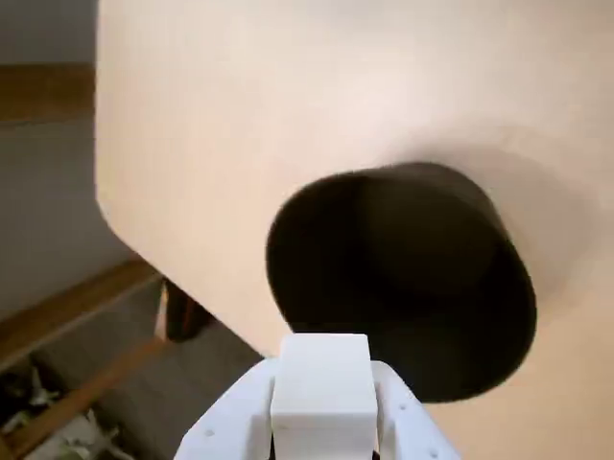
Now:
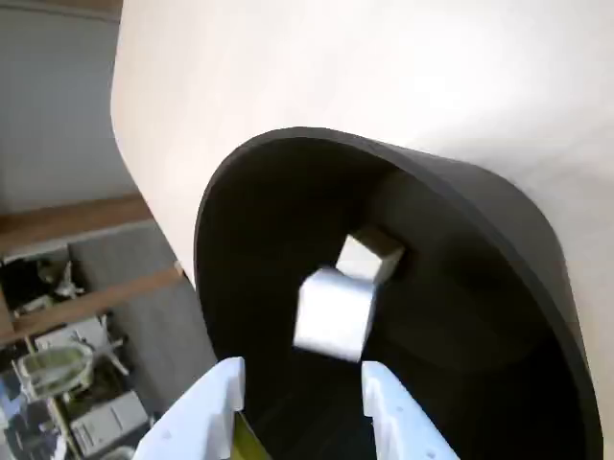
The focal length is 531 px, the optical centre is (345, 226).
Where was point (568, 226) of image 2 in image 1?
[529, 176]
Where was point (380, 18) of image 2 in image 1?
[349, 70]
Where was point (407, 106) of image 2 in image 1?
[388, 129]
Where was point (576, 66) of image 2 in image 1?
[501, 65]
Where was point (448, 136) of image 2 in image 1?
[425, 142]
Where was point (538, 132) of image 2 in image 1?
[489, 119]
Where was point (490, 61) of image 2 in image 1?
[440, 80]
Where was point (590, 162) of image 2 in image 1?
[530, 127]
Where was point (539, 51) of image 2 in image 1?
[473, 62]
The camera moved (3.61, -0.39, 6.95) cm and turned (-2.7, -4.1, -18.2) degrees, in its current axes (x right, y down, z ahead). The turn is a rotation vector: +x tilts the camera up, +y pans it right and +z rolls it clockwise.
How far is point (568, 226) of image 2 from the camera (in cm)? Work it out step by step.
In image 1: (529, 176)
Lens distortion: too large to triangulate
Estimated depth ≈ 17.5 cm
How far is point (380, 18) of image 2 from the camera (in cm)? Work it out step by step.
In image 1: (349, 70)
Lens distortion: too large to triangulate
Estimated depth ≈ 20.6 cm
